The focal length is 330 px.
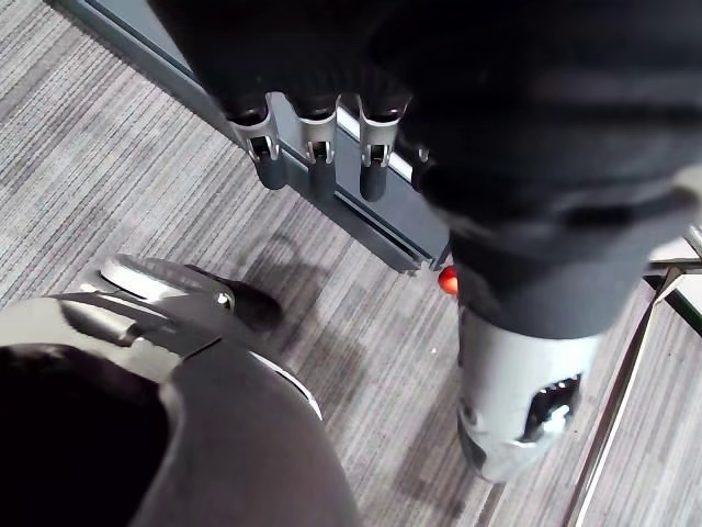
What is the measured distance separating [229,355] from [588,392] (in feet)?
2.727

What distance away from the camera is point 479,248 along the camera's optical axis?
0.072 meters

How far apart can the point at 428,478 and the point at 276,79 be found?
2.367 ft

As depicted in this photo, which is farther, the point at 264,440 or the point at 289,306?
the point at 289,306

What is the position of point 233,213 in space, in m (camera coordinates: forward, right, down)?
(0.571, -0.218, -0.103)

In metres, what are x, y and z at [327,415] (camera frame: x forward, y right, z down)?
(0.592, -0.059, 0.252)

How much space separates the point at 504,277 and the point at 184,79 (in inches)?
20.28

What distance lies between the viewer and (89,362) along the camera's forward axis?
0.441ft

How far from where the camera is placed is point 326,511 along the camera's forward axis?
4.96 inches

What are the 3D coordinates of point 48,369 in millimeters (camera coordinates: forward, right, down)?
(124, -117, 36)

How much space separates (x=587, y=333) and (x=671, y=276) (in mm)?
825

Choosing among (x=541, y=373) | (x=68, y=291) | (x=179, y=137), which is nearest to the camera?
(x=541, y=373)

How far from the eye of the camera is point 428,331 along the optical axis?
658 millimetres

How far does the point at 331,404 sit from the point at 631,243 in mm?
594

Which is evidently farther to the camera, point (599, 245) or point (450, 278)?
point (450, 278)

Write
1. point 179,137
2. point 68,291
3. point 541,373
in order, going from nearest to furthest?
1. point 541,373
2. point 68,291
3. point 179,137

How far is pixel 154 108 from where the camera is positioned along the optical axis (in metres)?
0.540

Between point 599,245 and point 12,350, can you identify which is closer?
point 599,245

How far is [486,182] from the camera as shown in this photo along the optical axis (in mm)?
62

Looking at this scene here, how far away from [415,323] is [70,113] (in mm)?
665

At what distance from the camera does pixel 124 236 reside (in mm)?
523

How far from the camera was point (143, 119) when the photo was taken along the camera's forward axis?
0.536m

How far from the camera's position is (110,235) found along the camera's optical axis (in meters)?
0.517
